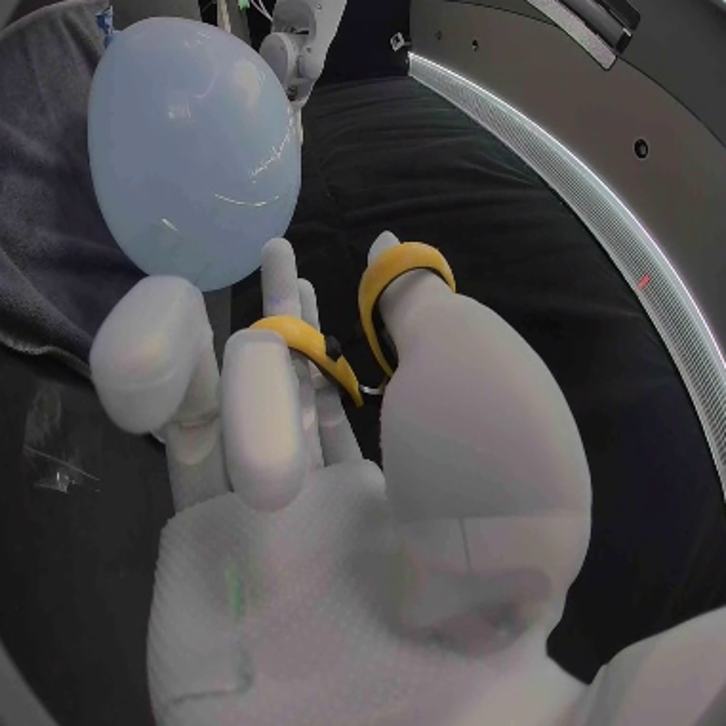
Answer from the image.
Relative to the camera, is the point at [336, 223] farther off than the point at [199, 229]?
Yes
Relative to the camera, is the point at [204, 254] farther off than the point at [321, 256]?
No
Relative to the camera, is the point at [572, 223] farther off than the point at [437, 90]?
No
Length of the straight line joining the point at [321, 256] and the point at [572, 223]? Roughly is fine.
About 1.23 metres
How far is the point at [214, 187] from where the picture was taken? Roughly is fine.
About 0.13 metres
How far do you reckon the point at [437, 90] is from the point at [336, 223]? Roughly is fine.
About 1.62 metres
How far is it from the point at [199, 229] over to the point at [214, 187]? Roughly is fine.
About 0.03 metres
